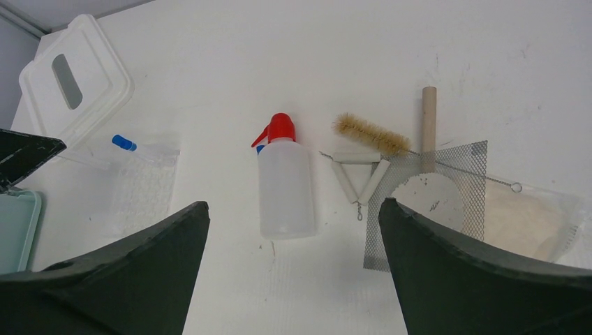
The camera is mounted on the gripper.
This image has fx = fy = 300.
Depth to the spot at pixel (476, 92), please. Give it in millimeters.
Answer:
334 mm
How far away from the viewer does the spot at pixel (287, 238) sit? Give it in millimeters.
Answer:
336 mm
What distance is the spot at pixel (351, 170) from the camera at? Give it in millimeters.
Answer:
356 mm
